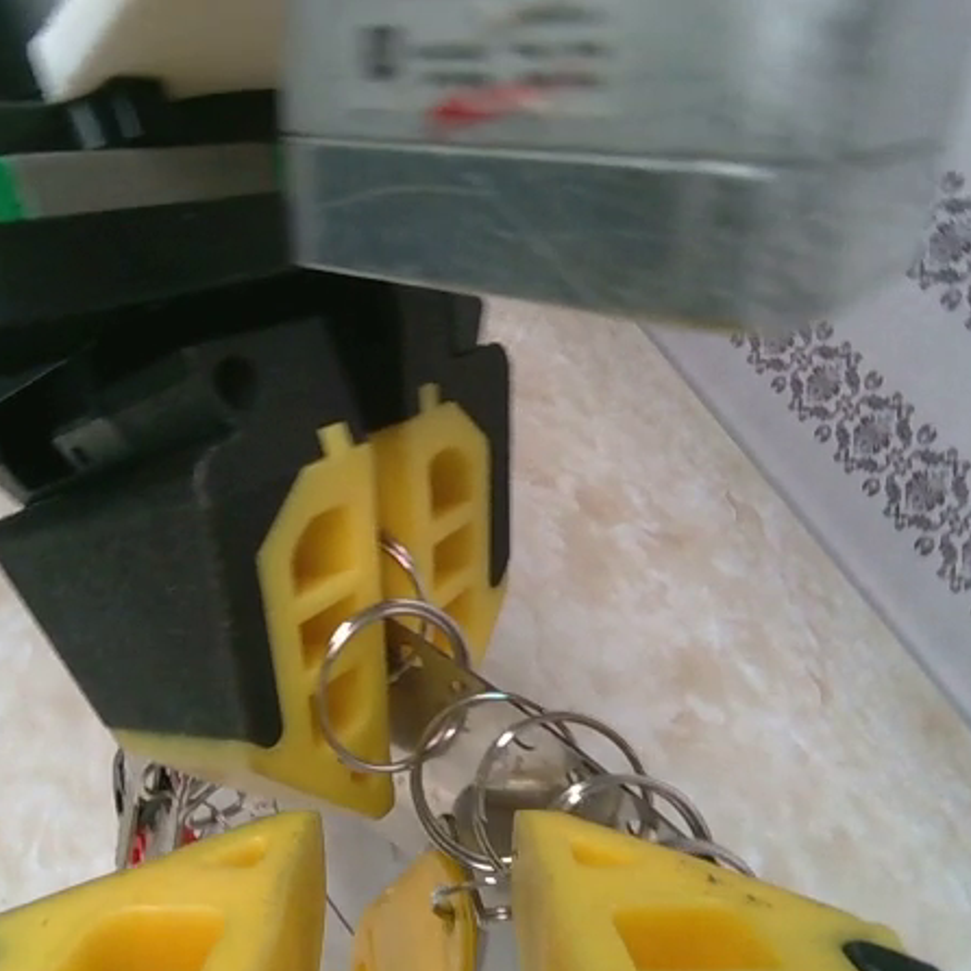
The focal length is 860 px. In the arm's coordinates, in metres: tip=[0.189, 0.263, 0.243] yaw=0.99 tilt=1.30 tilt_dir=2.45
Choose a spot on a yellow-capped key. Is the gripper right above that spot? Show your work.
Yellow-capped key: pixel (416, 967)
Where the gripper would land: (422, 853)
Offset right in the image ≈ 0.014 m
Offset up in the image ≈ 0.002 m
Image right, in the arm's axes = (cos(yaw), sin(yaw)) = (cos(0.99), sin(0.99)) = (0.549, 0.836)
Image up, in the arm's axes = (-sin(yaw), cos(yaw)) = (-0.836, 0.549)
Move = offset right × image right + offset up × image up = 0.014 × (0.549, 0.836) + 0.002 × (-0.836, 0.549) = (0.006, 0.013) m
Goal = tip + move = (0.189, 0.263) + (0.006, 0.013) = (0.195, 0.276) m
Length of the move = √(0.006² + 0.013²) = 0.014 m
Lined up (within 0.02 m)? 0.014 < 0.02, so yes
